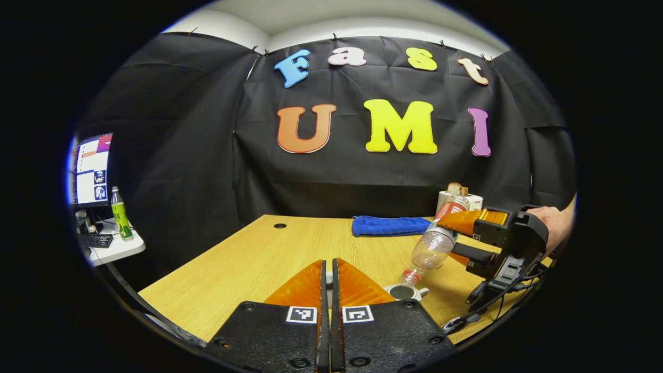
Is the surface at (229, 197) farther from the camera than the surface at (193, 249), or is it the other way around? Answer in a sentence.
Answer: In terms of distance to the camera, between the surface at (229, 197) and the surface at (193, 249) the larger belongs to the surface at (229, 197).
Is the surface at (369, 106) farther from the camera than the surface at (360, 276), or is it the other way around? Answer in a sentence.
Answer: In terms of distance to the camera, between the surface at (369, 106) and the surface at (360, 276) the larger belongs to the surface at (369, 106).
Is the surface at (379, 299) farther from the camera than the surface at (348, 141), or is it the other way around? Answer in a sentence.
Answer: In terms of distance to the camera, between the surface at (379, 299) and the surface at (348, 141) the larger belongs to the surface at (348, 141).
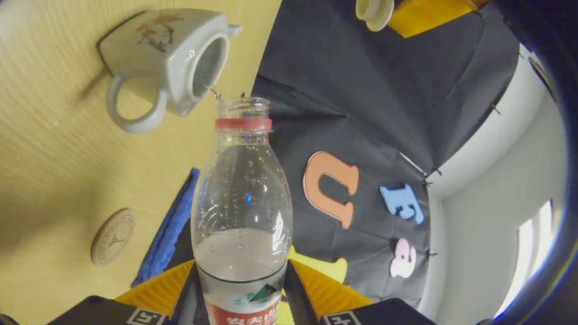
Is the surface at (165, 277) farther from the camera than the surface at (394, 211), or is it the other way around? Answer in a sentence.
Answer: In terms of distance to the camera, between the surface at (165, 277) and the surface at (394, 211) the larger belongs to the surface at (394, 211).
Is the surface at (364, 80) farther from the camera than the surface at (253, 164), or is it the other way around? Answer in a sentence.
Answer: In terms of distance to the camera, between the surface at (364, 80) and the surface at (253, 164) the larger belongs to the surface at (364, 80).
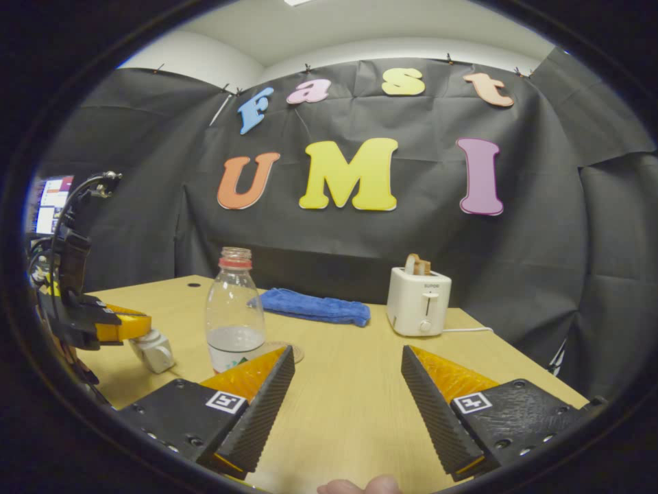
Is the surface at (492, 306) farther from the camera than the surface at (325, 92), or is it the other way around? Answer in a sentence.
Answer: In terms of distance to the camera, between the surface at (492, 306) and the surface at (325, 92) the larger belongs to the surface at (325, 92).
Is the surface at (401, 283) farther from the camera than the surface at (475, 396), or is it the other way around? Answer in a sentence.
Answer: In terms of distance to the camera, between the surface at (401, 283) and the surface at (475, 396) the larger belongs to the surface at (401, 283).
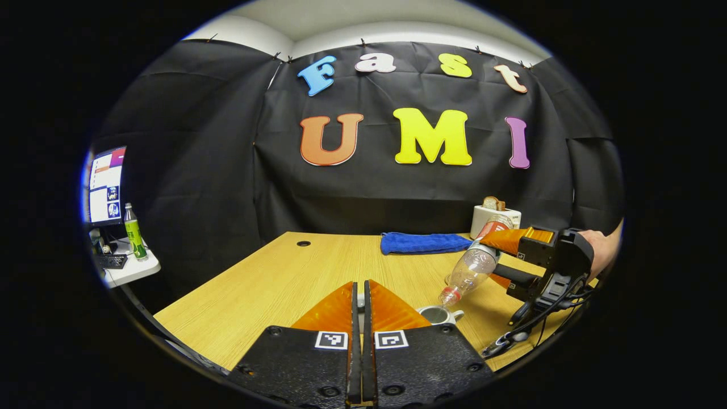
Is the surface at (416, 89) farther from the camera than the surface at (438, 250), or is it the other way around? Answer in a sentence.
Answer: In terms of distance to the camera, between the surface at (416, 89) and the surface at (438, 250) the larger belongs to the surface at (416, 89).
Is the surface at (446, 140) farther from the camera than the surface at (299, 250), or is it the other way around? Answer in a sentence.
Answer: In terms of distance to the camera, between the surface at (446, 140) and the surface at (299, 250) the larger belongs to the surface at (446, 140).
